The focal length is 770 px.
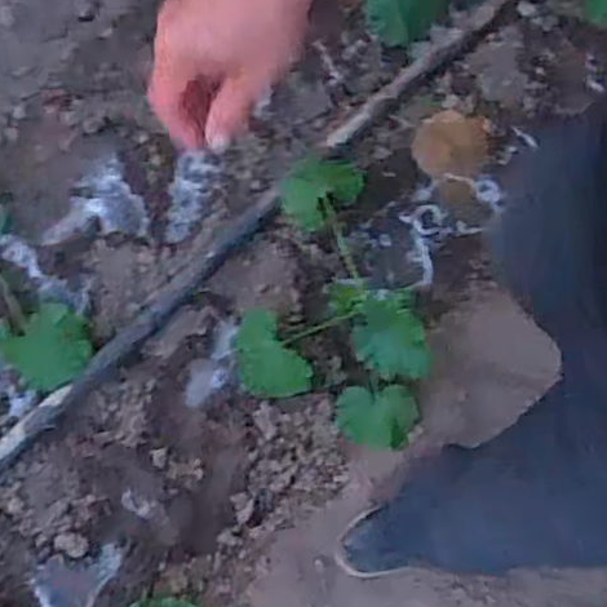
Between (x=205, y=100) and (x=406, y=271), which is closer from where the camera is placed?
(x=205, y=100)

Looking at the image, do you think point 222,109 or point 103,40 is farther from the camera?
point 103,40

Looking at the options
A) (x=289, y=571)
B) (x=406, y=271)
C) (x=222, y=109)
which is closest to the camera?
(x=222, y=109)

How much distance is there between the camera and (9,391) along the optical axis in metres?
1.340

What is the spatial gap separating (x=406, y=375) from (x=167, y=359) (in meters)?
0.423

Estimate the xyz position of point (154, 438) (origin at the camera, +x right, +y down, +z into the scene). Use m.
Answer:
(-0.254, 0.232, 1.334)

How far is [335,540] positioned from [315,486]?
0.097m

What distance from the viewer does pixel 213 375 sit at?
1.347m

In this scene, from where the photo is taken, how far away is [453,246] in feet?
4.634

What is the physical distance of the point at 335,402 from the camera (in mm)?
1315

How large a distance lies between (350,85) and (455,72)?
203 mm

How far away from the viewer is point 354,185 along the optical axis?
1.310 meters

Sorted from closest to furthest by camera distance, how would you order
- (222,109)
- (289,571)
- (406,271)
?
(222,109) → (289,571) → (406,271)

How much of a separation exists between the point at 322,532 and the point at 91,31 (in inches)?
38.48

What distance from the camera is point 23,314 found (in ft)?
4.444

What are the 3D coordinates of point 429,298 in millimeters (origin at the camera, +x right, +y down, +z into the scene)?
(227, -8, 1371)

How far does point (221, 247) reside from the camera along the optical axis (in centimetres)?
137.6

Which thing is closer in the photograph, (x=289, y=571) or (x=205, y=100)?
(x=205, y=100)

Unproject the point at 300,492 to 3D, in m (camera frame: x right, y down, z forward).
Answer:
(-0.004, 0.318, 1.293)

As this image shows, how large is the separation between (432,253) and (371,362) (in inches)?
11.00

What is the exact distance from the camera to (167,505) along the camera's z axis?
1.305 meters

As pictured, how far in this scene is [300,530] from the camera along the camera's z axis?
126.4cm

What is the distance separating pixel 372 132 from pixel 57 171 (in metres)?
0.579
